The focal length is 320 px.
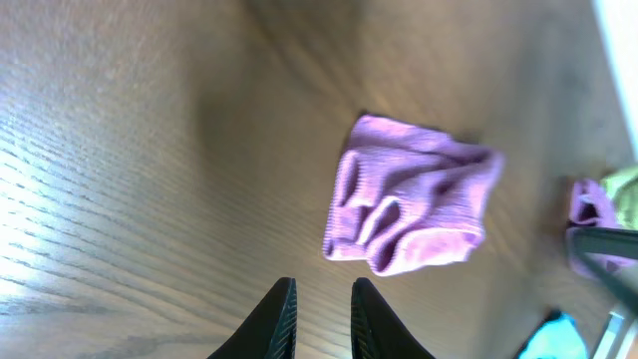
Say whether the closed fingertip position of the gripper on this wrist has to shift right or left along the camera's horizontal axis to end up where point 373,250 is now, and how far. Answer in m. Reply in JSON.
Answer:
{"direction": "right", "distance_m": 0.042}

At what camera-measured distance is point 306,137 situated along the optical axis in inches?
9.22

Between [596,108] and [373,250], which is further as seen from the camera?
[596,108]

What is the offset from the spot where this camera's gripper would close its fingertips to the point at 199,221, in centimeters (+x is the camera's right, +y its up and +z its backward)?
(-7.7, 0.7, -11.2)

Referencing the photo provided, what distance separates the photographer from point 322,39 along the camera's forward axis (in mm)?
224

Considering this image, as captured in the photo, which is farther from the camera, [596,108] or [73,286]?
[596,108]

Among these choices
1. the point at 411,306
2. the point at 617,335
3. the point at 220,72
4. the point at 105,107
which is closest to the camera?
the point at 105,107

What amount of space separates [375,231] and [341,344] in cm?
12.5

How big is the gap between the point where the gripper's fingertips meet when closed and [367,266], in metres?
0.212

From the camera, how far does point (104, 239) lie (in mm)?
180

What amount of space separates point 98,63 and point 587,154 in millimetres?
642

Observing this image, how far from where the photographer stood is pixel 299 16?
21.2cm

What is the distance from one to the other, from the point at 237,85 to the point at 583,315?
0.863m

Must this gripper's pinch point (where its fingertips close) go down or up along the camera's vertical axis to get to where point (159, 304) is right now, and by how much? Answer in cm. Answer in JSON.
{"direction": "down", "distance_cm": 4.6}

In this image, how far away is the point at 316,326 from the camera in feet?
0.920

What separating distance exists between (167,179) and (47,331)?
0.104 meters

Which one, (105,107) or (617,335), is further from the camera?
(617,335)

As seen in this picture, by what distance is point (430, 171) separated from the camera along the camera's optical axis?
288mm

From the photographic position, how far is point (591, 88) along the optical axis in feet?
1.535

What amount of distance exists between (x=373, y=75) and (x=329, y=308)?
0.200m

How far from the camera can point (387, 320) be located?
67mm

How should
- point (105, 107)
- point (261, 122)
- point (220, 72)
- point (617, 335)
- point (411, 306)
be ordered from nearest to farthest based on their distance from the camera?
point (105, 107), point (220, 72), point (261, 122), point (411, 306), point (617, 335)

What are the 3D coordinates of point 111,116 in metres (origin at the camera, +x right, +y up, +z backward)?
(-0.111, 0.034, -0.169)

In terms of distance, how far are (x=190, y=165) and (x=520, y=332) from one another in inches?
23.10

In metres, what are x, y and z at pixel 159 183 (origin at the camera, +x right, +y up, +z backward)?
(-0.095, -0.002, -0.189)

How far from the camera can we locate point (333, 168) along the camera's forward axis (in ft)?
0.831

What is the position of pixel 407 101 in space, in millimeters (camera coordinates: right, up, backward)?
(74, 68, -279)
